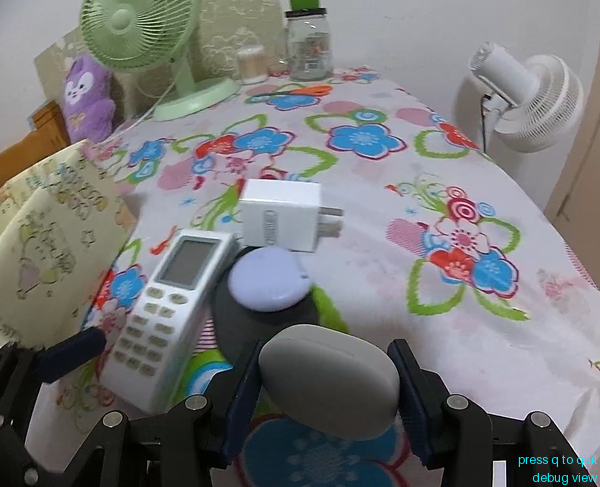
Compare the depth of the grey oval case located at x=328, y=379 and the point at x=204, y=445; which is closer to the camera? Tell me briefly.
The point at x=204, y=445 is in front.

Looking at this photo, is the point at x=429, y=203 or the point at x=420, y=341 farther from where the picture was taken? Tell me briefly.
My answer is the point at x=429, y=203.

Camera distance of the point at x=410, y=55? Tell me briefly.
Its depth is about 55.7 cm.

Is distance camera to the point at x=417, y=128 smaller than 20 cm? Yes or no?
no

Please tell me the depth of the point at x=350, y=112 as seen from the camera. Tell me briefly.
Maybe 33.9 cm.

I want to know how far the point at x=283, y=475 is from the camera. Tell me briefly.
9.9 cm from the camera.

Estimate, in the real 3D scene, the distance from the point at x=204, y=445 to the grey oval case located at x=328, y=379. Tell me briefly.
Roughly 4.3 cm in a straight line.

